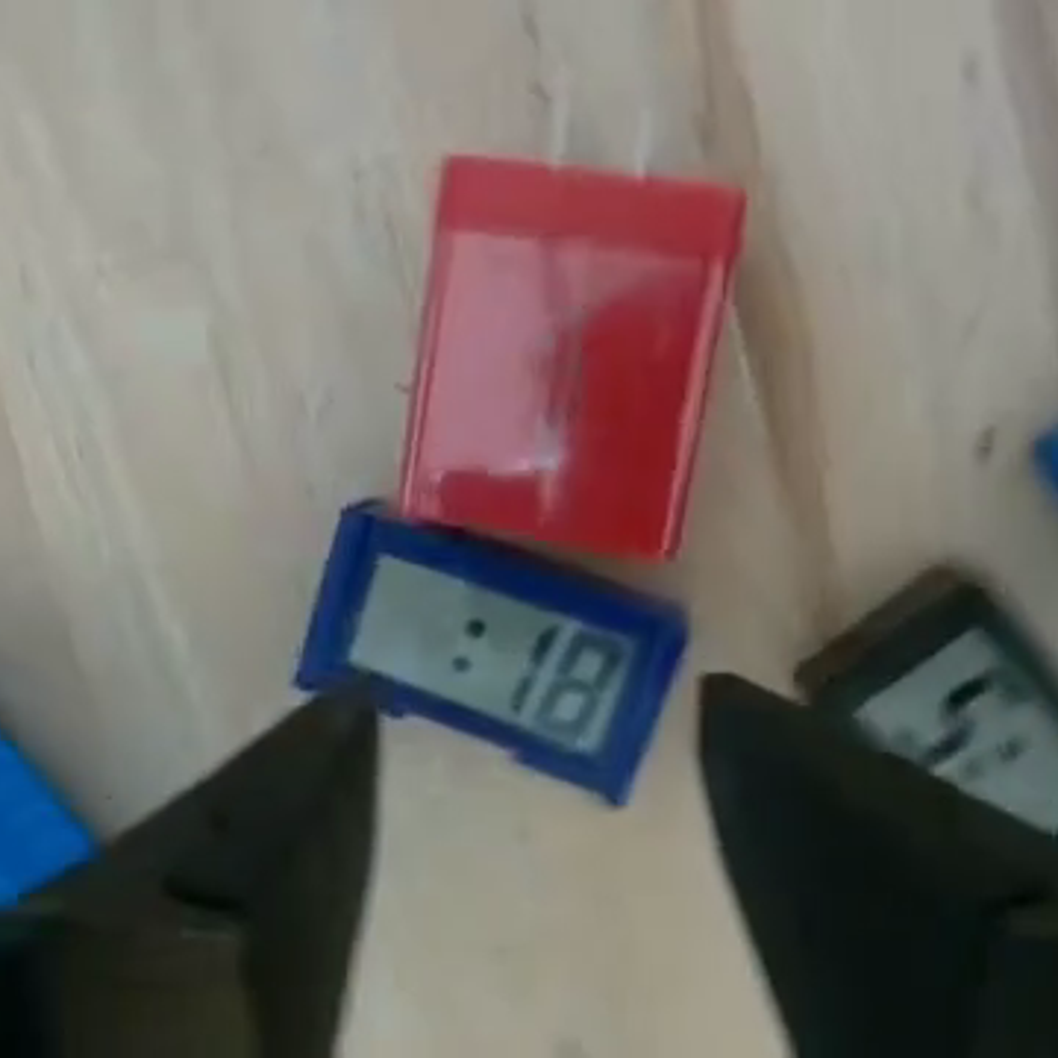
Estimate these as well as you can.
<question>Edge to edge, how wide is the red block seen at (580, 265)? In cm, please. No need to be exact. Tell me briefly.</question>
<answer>The red block seen at (580, 265) is roughly 4 cm across.</answer>
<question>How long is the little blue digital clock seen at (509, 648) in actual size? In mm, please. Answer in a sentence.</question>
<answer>At full length, the little blue digital clock seen at (509, 648) measures close to 62 mm.</answer>
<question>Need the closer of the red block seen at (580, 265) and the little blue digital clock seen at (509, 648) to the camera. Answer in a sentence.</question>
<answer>Of the red block seen at (580, 265) and the little blue digital clock seen at (509, 648), nearest the camera position is the red block.</answer>
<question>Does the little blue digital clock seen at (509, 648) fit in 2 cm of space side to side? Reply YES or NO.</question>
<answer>NO</answer>
